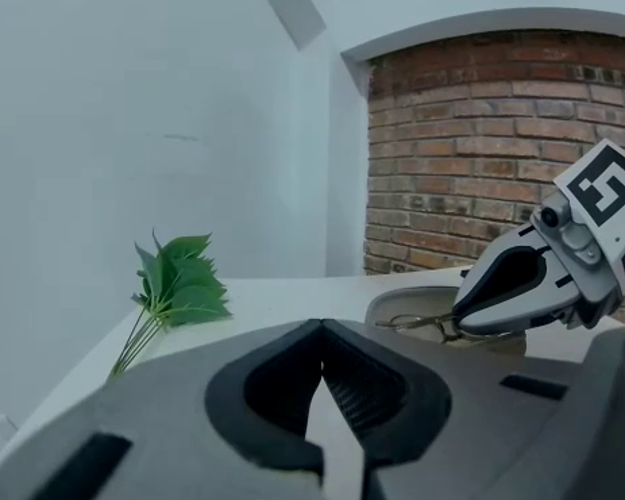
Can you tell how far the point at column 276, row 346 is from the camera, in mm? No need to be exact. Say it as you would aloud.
Eighty-four millimetres
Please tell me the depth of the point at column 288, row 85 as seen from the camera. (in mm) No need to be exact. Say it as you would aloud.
Five hundred fifty millimetres
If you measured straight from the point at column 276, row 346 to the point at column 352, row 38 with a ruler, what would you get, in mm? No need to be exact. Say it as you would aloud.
Eight hundred fifteen millimetres
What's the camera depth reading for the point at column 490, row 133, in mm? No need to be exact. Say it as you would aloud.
Three hundred ninety-four millimetres
